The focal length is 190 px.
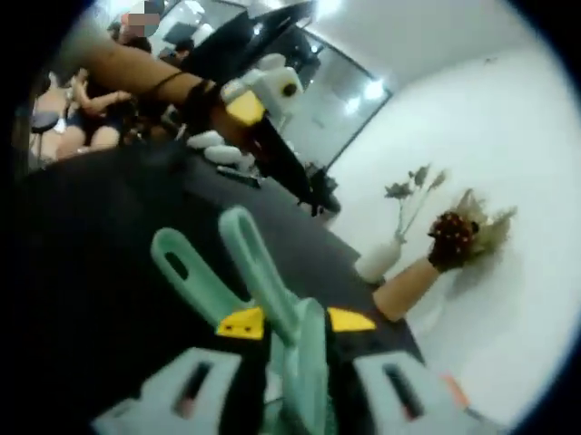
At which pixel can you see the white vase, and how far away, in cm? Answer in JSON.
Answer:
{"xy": [377, 258], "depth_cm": 41.5}

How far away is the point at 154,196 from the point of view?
171 millimetres

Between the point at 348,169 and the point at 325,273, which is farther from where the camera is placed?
the point at 348,169

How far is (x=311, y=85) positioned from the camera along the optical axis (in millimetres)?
1949

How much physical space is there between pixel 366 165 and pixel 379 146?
0.650ft

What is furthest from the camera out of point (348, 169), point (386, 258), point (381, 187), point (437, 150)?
point (348, 169)

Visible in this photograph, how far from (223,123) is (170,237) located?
0.189 m

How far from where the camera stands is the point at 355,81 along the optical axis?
1860 mm

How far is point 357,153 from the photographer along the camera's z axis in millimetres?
1646

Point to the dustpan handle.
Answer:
(177, 258)

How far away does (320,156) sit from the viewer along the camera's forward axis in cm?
217.1

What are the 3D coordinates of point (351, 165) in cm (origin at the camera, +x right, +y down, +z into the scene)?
(46.7, -46.8, 158.1)

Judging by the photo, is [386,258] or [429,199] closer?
[386,258]

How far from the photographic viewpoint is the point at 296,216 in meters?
0.459

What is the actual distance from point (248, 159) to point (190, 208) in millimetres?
255

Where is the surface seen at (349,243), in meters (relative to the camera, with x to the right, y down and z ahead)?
(0.242, 0.118, 0.884)

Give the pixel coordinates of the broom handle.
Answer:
[263, 263]

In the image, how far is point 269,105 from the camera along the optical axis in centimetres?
22.5

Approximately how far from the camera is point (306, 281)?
25.8 cm

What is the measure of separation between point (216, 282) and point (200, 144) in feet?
1.135
